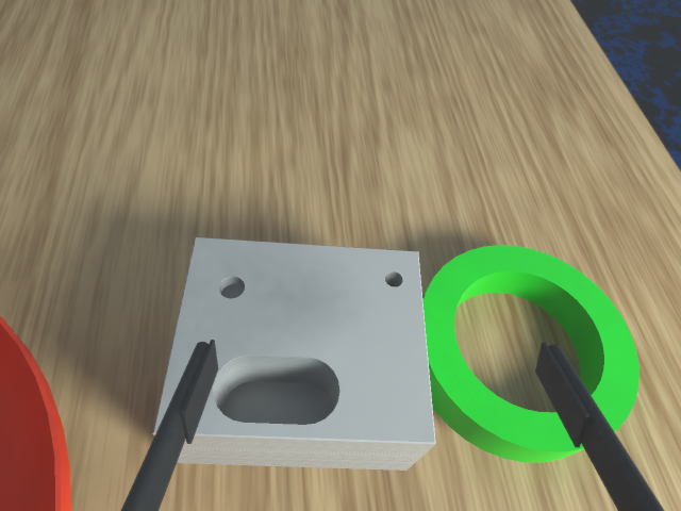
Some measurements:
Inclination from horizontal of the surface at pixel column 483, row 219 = 0 degrees
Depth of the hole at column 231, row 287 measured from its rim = 0.007 meters
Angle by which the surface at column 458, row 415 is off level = 89 degrees
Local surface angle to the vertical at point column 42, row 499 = 47 degrees
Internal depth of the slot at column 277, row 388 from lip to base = 0.031 meters
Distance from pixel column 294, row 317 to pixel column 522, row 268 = 0.136 meters
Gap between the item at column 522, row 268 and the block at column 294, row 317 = 0.006 meters
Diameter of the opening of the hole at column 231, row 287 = 0.011 meters
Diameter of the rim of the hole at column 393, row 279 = 0.008 meters
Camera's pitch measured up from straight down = 34 degrees
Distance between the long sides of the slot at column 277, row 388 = 0.027 meters
